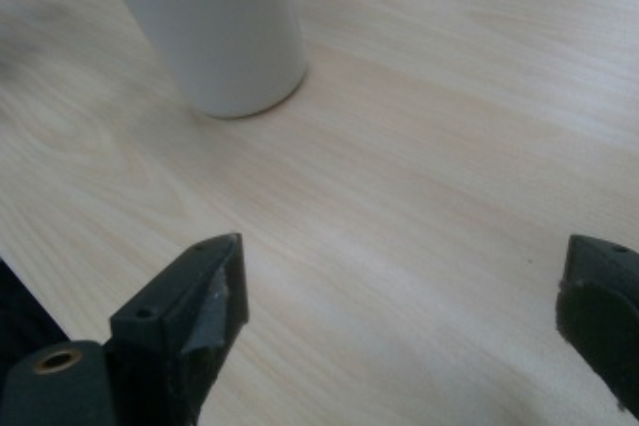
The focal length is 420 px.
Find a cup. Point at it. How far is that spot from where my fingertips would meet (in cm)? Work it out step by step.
Where the fingertips would meet: pixel (396, 259), depth ~ 11.2 cm
Cup: pixel (227, 48), depth ~ 18.6 cm
Ahead = object depth - fingertip depth = 18.6 - 11.2 = 7.4 cm
Right of the fingertips ~ -7.0 cm
Down from the fingertips ~ -8.9 cm
Straight-line distance = sqrt(ahead**2 + right**2 + down**2) = sqrt(7.4**2 + (-7.0)**2 + (-8.9)**2) = 13.5 cm
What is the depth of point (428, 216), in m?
0.166
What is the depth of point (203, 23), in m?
0.173
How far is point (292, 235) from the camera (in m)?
0.168
